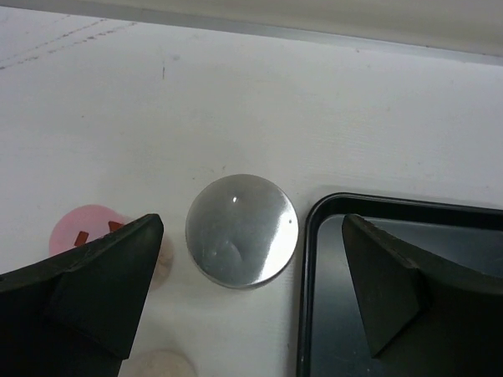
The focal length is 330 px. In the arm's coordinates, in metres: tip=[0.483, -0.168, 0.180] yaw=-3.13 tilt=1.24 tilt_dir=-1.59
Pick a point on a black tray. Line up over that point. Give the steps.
Black tray: at (490, 241)
Where the gripper would land: (249, 228)
Offset right in the image ≈ 0.247 m
Offset up in the image ≈ 0.023 m (measured parallel to the ground, though from here the point appears below the landing spot)
Image right, in the arm's axes = (cos(yaw), sin(yaw)) = (cos(-3.13), sin(-3.13)) = (-1.000, -0.012)
Image up, in the arm's axes = (-sin(yaw), cos(yaw)) = (0.012, -1.000)
Move = offset right × image right + offset up × image up = 0.247 × (-1.000, -0.012) + 0.023 × (0.012, -1.000) = (-0.247, -0.026) m
Target = tip + move = (0.483, -0.168) + (-0.247, -0.026) = (0.236, -0.194) m
Length of the move = √((-0.247)² + (-0.026)²) = 0.248 m
Lined up to begin with (within 0.02 m)? 0.248 ≥ 0.02, so no
